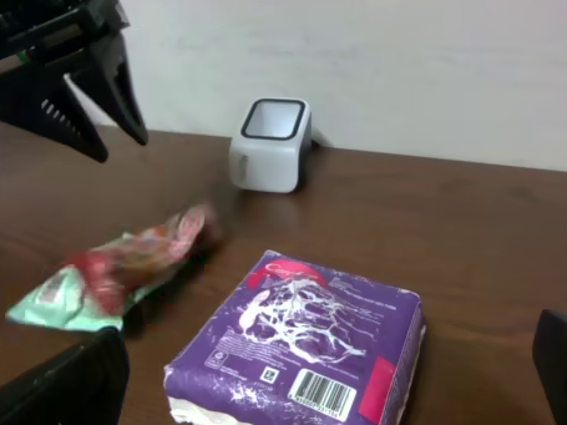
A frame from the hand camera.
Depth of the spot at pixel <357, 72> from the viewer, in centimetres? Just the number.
53.2
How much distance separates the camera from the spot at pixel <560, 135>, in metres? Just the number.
0.484
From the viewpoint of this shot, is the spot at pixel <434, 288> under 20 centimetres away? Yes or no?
No.
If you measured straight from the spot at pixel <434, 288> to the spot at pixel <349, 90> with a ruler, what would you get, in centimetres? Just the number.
31.4
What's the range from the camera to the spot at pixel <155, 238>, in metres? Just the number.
0.379
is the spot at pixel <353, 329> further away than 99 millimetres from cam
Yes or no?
Yes.
